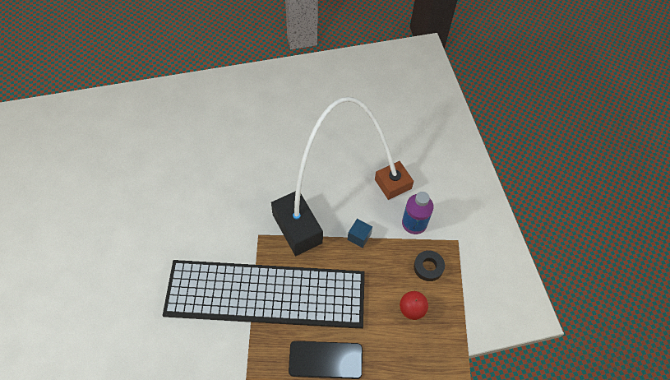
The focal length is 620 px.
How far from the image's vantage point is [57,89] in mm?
2521

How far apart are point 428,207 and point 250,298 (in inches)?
17.43

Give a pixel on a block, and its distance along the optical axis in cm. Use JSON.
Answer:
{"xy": [359, 233], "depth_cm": 140.2}

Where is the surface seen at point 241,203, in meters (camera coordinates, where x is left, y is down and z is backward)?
(0.225, 0.033, -1.479)

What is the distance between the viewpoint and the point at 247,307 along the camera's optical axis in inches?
52.54

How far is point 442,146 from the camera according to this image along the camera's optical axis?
5.176 ft

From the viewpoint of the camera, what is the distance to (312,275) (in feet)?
4.51

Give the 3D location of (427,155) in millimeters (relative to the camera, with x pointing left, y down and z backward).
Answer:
(-234, -89, -1564)

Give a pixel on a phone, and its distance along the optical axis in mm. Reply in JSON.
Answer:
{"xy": [325, 359], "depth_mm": 1291}

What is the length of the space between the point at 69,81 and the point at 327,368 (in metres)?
1.86

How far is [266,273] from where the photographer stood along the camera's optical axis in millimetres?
1373

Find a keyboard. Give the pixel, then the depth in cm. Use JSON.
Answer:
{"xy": [265, 294], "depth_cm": 135.2}

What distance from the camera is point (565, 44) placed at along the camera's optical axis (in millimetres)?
2728

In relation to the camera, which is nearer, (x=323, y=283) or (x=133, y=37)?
(x=323, y=283)

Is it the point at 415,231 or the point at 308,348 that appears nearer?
the point at 308,348

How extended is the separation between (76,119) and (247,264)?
62.0 centimetres

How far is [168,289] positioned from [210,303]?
100 mm

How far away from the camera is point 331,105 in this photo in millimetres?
1308

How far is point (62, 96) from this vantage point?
1619 millimetres
